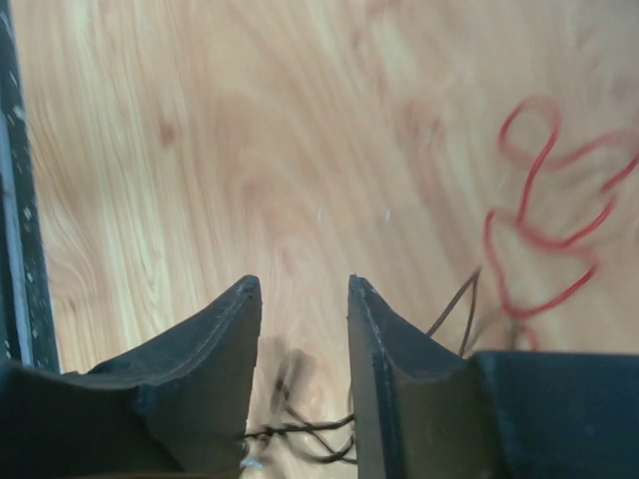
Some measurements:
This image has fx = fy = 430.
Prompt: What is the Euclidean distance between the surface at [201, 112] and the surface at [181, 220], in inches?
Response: 3.0in

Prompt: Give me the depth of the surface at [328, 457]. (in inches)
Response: 9.0in

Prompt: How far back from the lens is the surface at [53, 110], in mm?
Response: 326mm

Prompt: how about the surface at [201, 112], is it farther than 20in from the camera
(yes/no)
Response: no

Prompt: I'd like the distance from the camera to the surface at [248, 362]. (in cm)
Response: 11.9cm

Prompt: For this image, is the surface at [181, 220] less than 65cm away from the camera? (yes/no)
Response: yes

